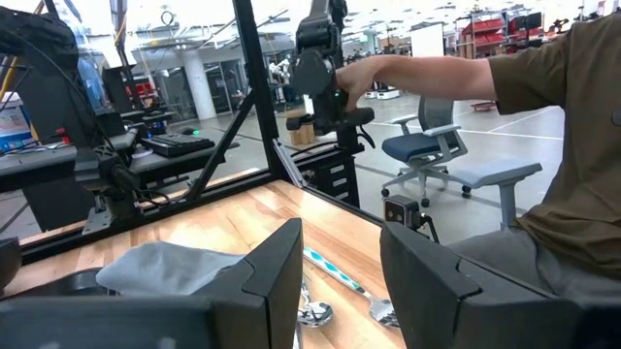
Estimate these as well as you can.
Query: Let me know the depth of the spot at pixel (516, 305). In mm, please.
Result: 45 millimetres from the camera.
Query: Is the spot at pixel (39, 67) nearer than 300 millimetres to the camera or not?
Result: nope
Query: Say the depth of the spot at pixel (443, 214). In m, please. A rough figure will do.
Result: Its depth is about 2.22 metres.
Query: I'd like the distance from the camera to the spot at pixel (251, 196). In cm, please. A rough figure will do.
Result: I'd say 73 centimetres.
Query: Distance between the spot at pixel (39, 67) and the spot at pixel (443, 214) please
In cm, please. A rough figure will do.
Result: Straight line: 223 centimetres.
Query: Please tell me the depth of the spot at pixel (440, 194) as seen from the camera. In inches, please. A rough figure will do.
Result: Roughly 100 inches.
